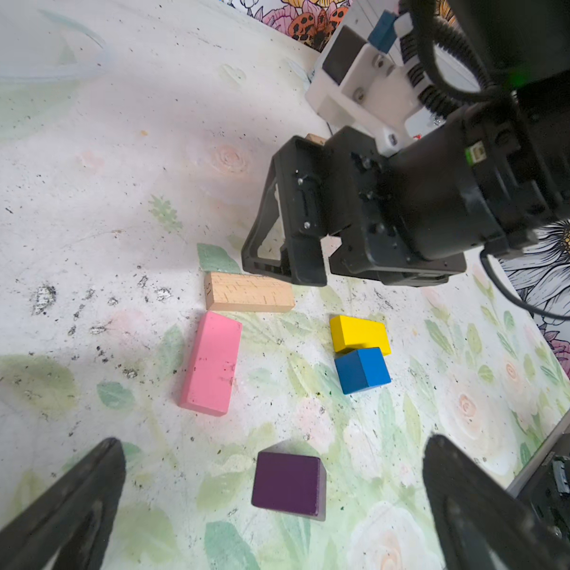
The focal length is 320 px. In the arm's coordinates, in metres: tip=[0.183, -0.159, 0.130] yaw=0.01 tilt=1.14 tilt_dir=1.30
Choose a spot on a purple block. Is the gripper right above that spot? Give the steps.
Purple block: pixel (288, 485)
Where the gripper would land: (162, 485)
Error right in the image ~ 0.073 m
Error up in the image ~ 0.000 m
Image right, in the arm's axes = (cos(yaw), sin(yaw)) = (cos(0.01), sin(0.01)) = (1.000, 0.010)
Image up, in the arm's axes = (-sin(yaw), cos(yaw)) = (-0.010, 1.000)
Move = error right * image right + error up * image up = 0.073 * (1.000, 0.010) + 0.000 * (-0.010, 1.000) = (0.073, 0.001) m
Target = tip + move = (0.183, -0.159) + (0.073, 0.001) = (0.256, -0.158) m
Length of the move = sqrt(0.073**2 + 0.001**2) = 0.073 m
Lined up (within 0.02 m)? 0.073 >= 0.02, so no
